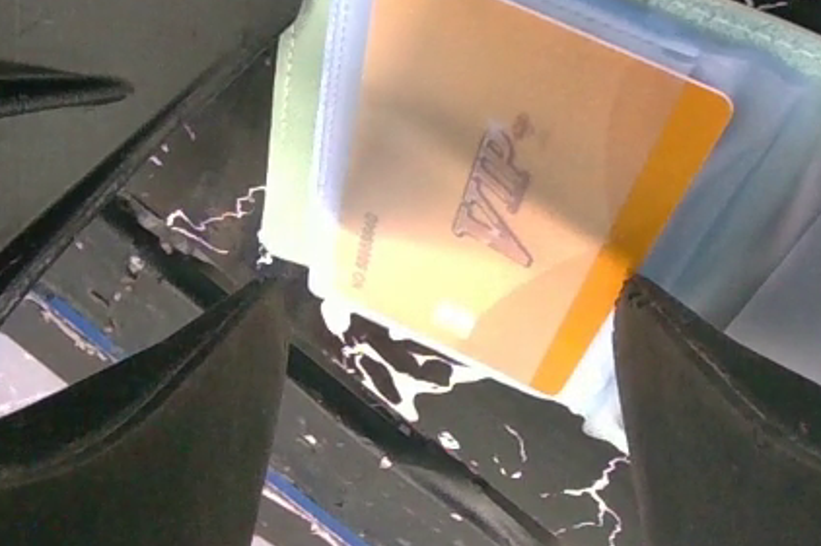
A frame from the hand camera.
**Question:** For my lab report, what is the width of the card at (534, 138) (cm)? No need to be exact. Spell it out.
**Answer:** Six centimetres.

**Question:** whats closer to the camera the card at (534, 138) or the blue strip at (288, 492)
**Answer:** The card.

